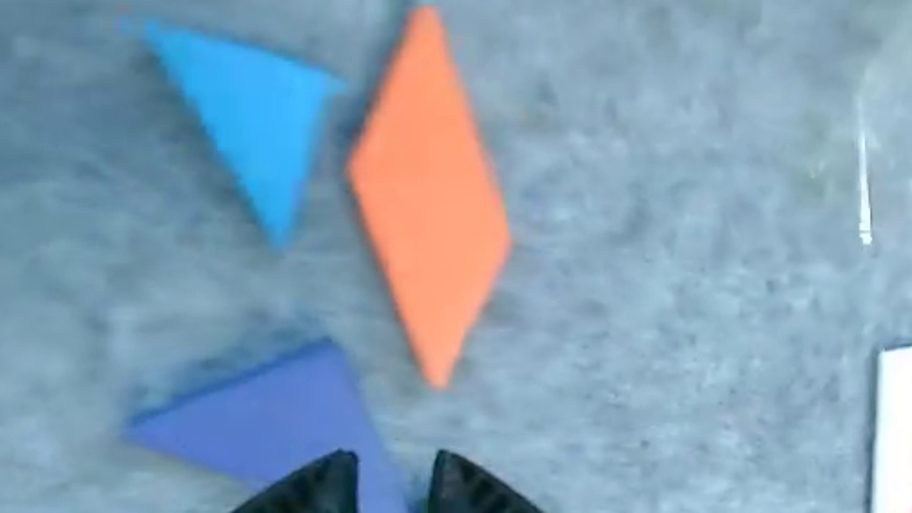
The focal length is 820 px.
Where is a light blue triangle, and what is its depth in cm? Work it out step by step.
Position in the image: (256, 98)
Opposite edges: (211, 136), (317, 69)
Apparent size = sqrt((317 - 211)^2 + (136 - 69)^2) = 125 px
Physical size: about 2.4 cm
Distance = focal length * physical size / apparent size = 820 * 2.4 / 125 = 15.7 cm
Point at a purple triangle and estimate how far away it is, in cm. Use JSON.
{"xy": [265, 423], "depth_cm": 16.8}
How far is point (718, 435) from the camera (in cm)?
18.5
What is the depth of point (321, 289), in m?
0.172
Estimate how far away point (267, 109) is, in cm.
15.4
